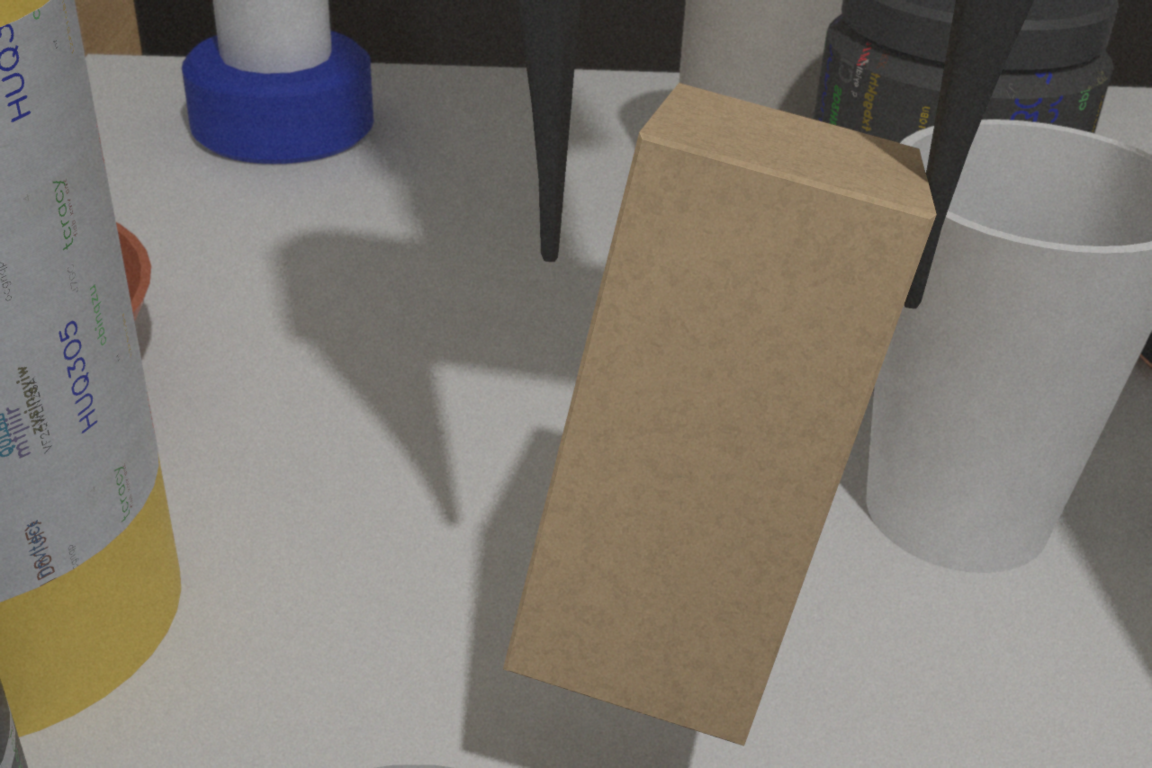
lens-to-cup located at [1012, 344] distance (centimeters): 29.3
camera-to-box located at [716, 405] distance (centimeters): 21.0
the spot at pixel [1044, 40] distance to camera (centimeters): 34.5
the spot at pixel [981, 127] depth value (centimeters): 33.2
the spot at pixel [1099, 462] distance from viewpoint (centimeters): 38.5
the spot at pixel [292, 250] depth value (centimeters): 47.4
